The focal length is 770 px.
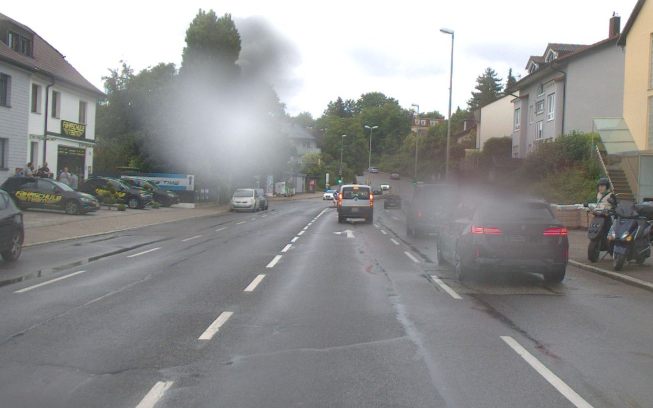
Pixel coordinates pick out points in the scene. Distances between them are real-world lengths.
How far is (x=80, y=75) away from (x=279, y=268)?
130 feet

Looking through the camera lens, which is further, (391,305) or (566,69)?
(566,69)

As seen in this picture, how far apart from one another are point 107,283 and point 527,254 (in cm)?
679

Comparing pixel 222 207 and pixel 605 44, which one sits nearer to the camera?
pixel 605 44

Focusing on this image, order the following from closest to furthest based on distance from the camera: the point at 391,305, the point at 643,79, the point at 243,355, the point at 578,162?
the point at 243,355 → the point at 391,305 → the point at 643,79 → the point at 578,162

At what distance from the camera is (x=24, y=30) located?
48226 mm

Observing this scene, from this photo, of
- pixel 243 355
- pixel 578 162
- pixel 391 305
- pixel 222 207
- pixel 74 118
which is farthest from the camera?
pixel 222 207

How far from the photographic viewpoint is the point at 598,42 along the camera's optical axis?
1858 inches

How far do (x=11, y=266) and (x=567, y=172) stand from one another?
28.9 metres

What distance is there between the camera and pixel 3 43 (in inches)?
1547

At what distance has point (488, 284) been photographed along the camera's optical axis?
504 inches

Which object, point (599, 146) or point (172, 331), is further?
point (599, 146)

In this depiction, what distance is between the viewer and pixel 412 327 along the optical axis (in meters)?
8.66

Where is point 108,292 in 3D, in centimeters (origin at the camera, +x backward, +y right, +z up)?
(-1181, -329, -126)

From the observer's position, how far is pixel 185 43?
66.8 meters

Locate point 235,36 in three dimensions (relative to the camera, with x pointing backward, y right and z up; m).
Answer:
(-66.23, -7.80, 13.69)

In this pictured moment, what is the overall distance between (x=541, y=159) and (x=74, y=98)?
2697cm

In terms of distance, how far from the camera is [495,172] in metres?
56.0

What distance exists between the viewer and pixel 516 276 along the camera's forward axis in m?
12.6

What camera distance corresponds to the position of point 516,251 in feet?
41.0

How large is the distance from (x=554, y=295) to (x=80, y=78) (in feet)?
139

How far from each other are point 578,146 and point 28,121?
27830 millimetres

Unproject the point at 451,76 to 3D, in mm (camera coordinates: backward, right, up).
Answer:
(-43109, 7082, 6879)
